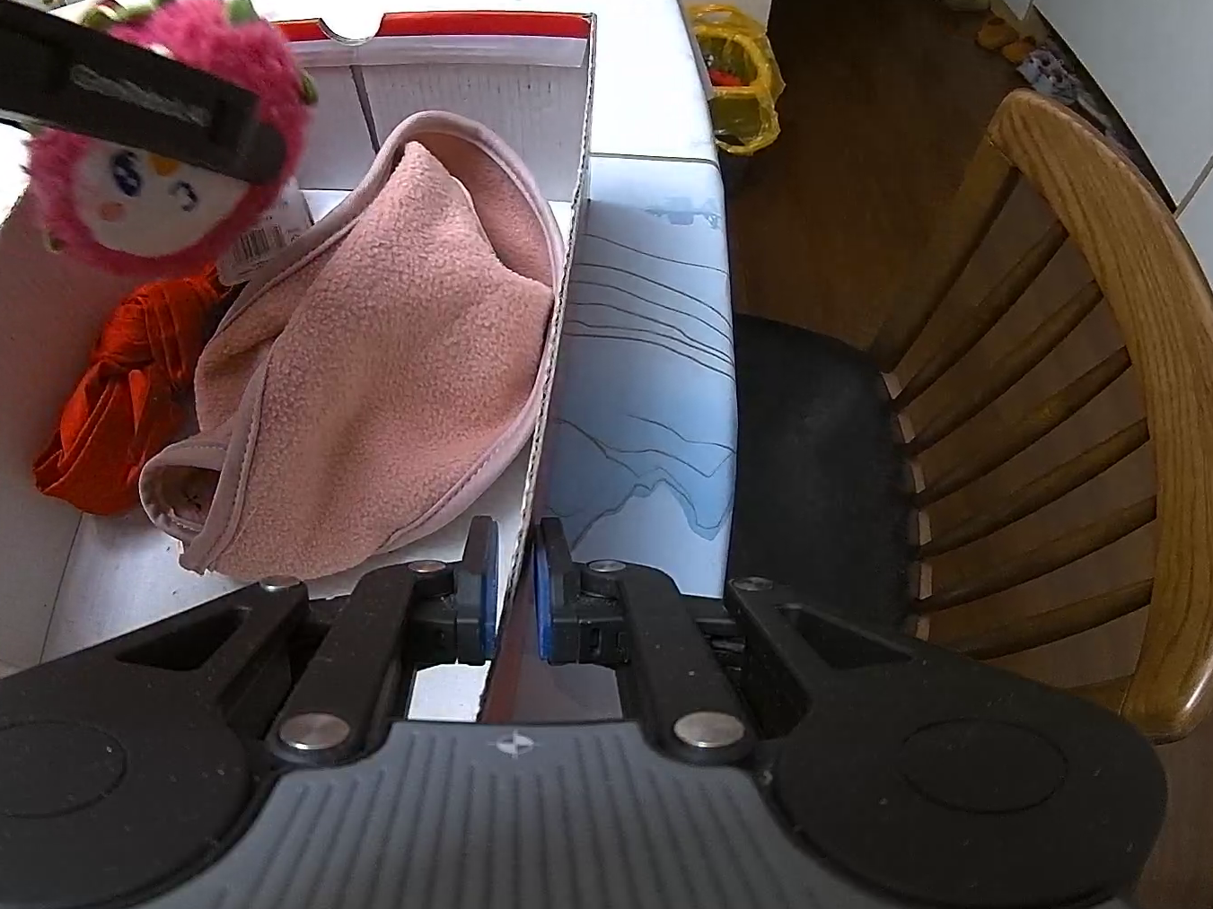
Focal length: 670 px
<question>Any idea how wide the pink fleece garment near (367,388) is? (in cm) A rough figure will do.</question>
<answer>About 10 cm across.</answer>
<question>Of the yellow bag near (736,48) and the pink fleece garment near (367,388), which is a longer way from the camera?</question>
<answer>The yellow bag is the more distant one.</answer>
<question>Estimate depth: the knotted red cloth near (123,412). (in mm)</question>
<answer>Somewhere near 234 mm.</answer>
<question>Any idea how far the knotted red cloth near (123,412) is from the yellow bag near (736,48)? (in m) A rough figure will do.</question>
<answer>roughly 1.25 m</answer>
